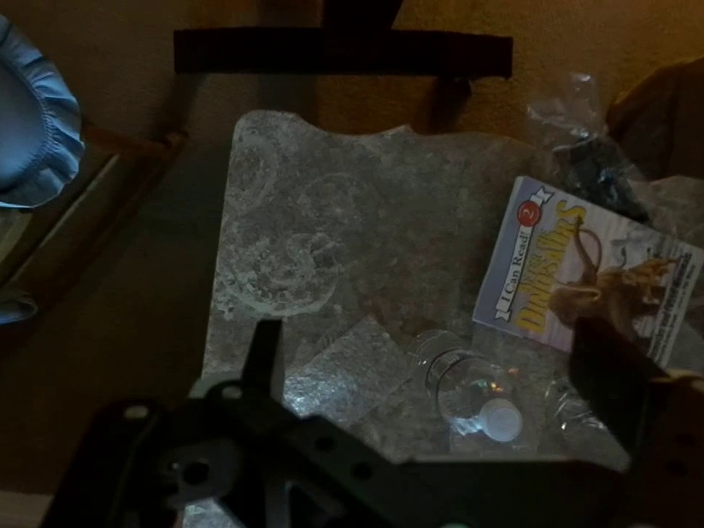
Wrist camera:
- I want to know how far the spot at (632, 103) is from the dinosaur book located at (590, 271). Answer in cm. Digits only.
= 69.6
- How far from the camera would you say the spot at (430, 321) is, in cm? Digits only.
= 57.2
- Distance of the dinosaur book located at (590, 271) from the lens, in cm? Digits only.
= 56.3
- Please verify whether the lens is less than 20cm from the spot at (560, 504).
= yes
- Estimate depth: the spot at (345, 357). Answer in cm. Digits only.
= 56.2
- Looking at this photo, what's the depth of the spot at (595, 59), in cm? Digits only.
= 116.0
